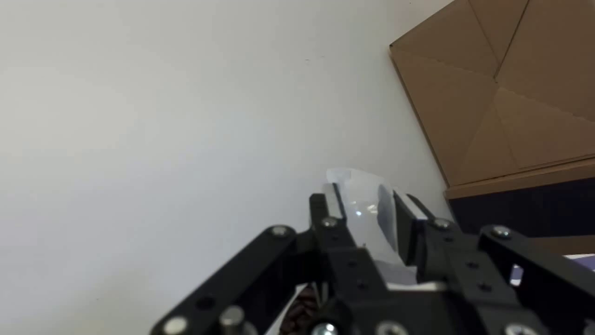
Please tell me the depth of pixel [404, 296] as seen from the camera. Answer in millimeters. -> 92 millimeters
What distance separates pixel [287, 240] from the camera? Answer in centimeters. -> 11.4 centimeters
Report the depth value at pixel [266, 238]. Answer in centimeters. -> 11.6 centimeters
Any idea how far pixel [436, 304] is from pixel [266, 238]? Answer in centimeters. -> 5.5 centimeters
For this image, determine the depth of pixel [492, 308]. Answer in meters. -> 0.077 meters
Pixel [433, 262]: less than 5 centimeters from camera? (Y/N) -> N
